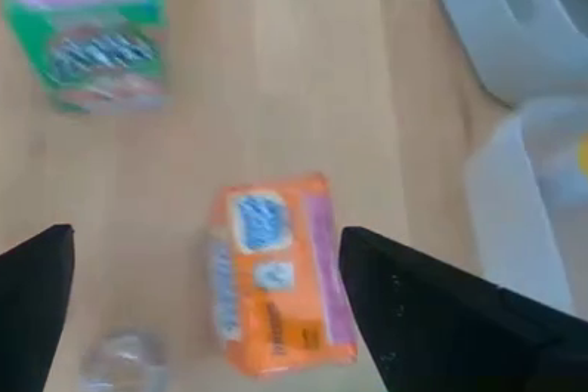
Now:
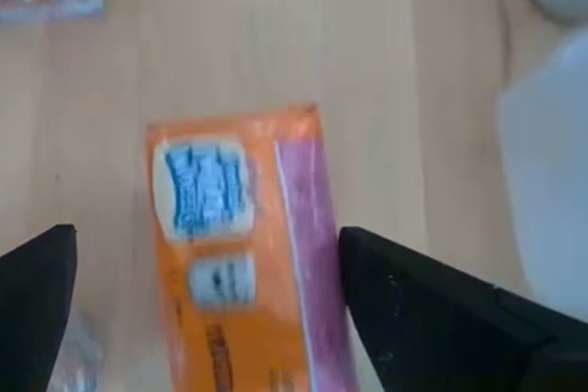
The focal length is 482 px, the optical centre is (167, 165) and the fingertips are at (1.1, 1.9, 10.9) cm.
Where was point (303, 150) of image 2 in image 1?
[319, 200]
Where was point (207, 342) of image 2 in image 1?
[267, 311]
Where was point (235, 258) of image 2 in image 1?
[281, 261]
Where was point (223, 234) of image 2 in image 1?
[274, 247]
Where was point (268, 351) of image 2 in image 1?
[302, 317]
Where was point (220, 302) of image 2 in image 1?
[273, 288]
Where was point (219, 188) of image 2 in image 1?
[270, 222]
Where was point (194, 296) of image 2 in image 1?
[257, 284]
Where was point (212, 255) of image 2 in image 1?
[268, 260]
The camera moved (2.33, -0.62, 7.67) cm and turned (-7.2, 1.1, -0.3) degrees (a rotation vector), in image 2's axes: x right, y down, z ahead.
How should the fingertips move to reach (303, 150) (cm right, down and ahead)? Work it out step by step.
In image 1: (319, 200)
Lens distortion: small
Corrected for the turn = (319, 200) rotated by (7.2, -1.1, 0.3) degrees = (309, 140)
Shift in y = 140 - 150 = -10 px
Pixels from centre = 140 - 165 = -25 px
Depth = (focal length * move down - pixels from centre * move ahead) / shift = (482 * (-0.62) - (-25) * 7.67) / (-10) = (-298.84 - (-191.75)) / (-10) = -107.09 / (-10) = 10.7 cm
Right of the camera = (x - centre x) * depth / focal length = (303 - 167) * 10.7 / 482 = 3.0 cm
Down from the camera = (y - centre y) * depth / focal length = (150 - 165) * 10.7 / 482 = -0.3 cm
Offset = (right, down, depth) - fingertips = (3.0, -0.3, 10.7) - (1.1, 1.9, 10.9) = (1.9, -2.2, -0.2) cm
Between the fingers? no
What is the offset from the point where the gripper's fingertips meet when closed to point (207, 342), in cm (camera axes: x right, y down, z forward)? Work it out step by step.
In image 1: (267, 311)
Lens distortion: small
Corrected for the turn = (267, 311) rotated by (7.2, -1.1, 0.3) degrees = (254, 247)
Shift in y = 247 - 342 = -95 px
Pixels from centre = 247 - 165 = 82 px
Depth = (focal length * move down - pixels from centre * move ahead) / shift = (482 * (-0.62) - 82 * 7.67) / (-95) = (-298.84 - 628.94) / (-95) = -927.78 / (-95) = 9.8 cm
Right of the camera = (x - centre x) * depth / focal length = (207 - 167) * 9.8 / 482 = 0.8 cm
Down from the camera = (y - centre y) * depth / focal length = (342 - 165) * 9.8 / 482 = 3.6 cm
Offset = (right, down, depth) - fingertips = (0.8, 3.6, 9.8) - (1.1, 1.9, 10.9) = (-0.3, 1.7, -1.1) cm
Between the fingers? maybe
